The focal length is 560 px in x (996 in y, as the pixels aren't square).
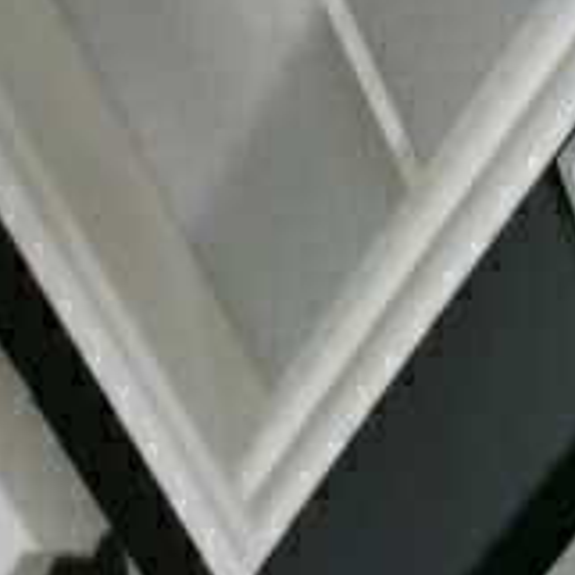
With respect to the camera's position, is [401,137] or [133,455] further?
[133,455]

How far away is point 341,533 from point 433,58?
99 mm

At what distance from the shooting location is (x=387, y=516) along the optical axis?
0.663 feet

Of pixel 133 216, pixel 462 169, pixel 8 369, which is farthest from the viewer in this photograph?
pixel 8 369

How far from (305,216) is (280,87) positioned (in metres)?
0.025

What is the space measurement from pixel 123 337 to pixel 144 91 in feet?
0.201

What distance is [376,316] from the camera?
137 millimetres

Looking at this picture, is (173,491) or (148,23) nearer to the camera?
(173,491)

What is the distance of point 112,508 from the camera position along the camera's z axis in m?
0.205

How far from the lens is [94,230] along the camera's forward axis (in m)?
0.140

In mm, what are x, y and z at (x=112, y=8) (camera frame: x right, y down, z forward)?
(-53, -48, 178)

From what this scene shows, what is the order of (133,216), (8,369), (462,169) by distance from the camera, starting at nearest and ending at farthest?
(462,169) → (133,216) → (8,369)

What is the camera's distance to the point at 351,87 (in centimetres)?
17.9

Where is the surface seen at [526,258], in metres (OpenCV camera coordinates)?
(0.081, -0.005, 0.186)

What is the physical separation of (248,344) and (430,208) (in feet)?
0.260

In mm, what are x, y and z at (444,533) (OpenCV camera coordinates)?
(58, 51, 203)

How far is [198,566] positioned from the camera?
207 millimetres

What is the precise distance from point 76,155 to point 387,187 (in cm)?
9.2

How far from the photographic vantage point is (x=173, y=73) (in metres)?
0.180

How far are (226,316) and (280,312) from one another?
18 millimetres

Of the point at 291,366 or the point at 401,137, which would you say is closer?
the point at 401,137

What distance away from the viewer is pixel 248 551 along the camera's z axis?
141 millimetres

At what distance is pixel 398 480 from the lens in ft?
0.656
